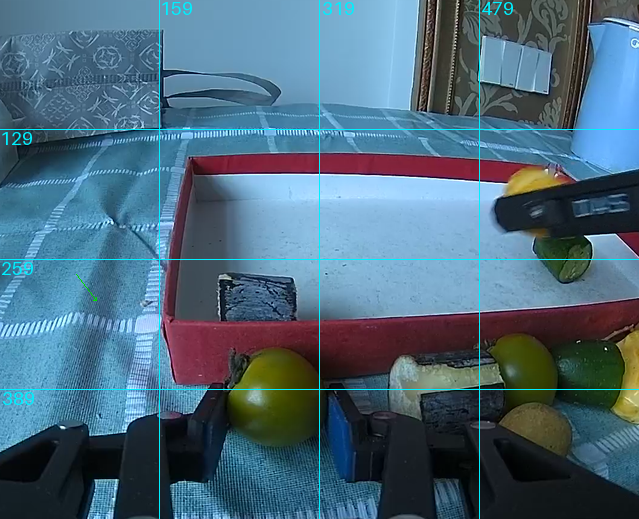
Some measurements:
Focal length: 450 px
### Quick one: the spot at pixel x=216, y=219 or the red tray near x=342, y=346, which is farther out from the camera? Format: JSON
{"estimate": "spot at pixel x=216, y=219"}

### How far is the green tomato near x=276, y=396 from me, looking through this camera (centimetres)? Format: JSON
{"estimate_cm": 13.2}

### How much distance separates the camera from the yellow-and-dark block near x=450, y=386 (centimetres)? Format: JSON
{"estimate_cm": 14.7}

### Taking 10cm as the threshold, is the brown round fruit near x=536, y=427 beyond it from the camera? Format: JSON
{"estimate": true}

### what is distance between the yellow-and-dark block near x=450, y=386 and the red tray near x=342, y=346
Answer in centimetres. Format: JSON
{"estimate_cm": 4.5}

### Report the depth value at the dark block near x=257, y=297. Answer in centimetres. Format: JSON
{"estimate_cm": 17.0}

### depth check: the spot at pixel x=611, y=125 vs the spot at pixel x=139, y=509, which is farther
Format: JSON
{"estimate": "spot at pixel x=611, y=125"}

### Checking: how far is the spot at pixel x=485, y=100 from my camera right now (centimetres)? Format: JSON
{"estimate_cm": 78.4}

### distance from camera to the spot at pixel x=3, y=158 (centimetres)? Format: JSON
{"estimate_cm": 34.9}

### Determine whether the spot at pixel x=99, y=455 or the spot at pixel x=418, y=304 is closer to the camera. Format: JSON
{"estimate": "spot at pixel x=99, y=455"}

